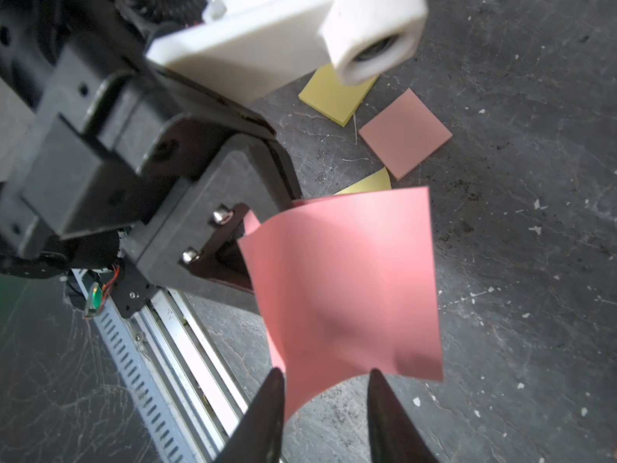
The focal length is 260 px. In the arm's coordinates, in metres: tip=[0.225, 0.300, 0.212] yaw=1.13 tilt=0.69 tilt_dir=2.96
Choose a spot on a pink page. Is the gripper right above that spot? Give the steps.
Pink page: pixel (340, 259)
Where the gripper would land: (341, 362)
Gap right in the picture ≈ 0.004 m
Gap up in the picture ≈ 0.041 m
Picture right, in the arm's axes = (cos(yaw), sin(yaw)) = (cos(1.13), sin(1.13)) = (0.427, 0.904)
Picture up, in the arm's axes = (-sin(yaw), cos(yaw)) = (-0.904, 0.427)
Move = gap right * picture right + gap up * picture up = 0.004 * (0.427, 0.904) + 0.041 * (-0.904, 0.427) = (-0.035, 0.021) m
Goal = tip + move = (0.225, 0.300) + (-0.035, 0.021) = (0.190, 0.321) m
Distance to move = sqrt((-0.035)^2 + 0.021^2) = 0.041 m
Lined up (within 0.02 m)? 0.041 >= 0.02, so no
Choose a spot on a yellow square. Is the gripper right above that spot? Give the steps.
Yellow square: pixel (332, 98)
Where the gripper would land: (341, 362)
Gap right in the picture ≈ -0.038 m
Gap up in the picture ≈ 0.252 m
Picture right, in the arm's axes = (cos(yaw), sin(yaw)) = (cos(1.13), sin(1.13)) = (0.427, 0.904)
Picture up, in the arm's axes = (-sin(yaw), cos(yaw)) = (-0.904, 0.427)
Move = gap right * picture right + gap up * picture up = -0.038 * (0.427, 0.904) + 0.252 * (-0.904, 0.427) = (-0.244, 0.073) m
Goal = tip + move = (0.225, 0.300) + (-0.244, 0.073) = (-0.019, 0.373) m
Distance to move = sqrt((-0.244)^2 + 0.073^2) = 0.255 m
Lined up (within 0.02 m)? 0.255 >= 0.02, so no
